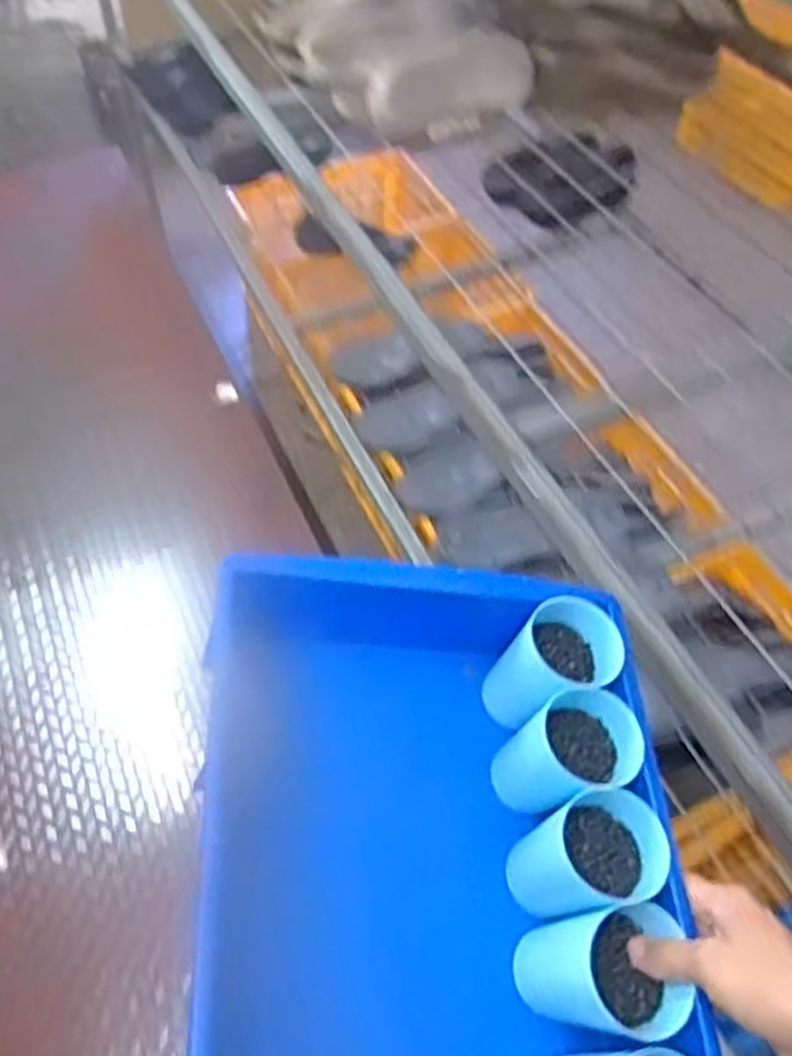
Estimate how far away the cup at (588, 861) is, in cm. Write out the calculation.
Edges: (507, 855), (672, 855)
True size ≈ 10.2 cm
Size in the image = 672 - 507 = 165 px
Focal length ≈ 800 px
Distance from the camera = focal length · true size / size in the image = 800 · 10.2 / 165 = 49.5 cm
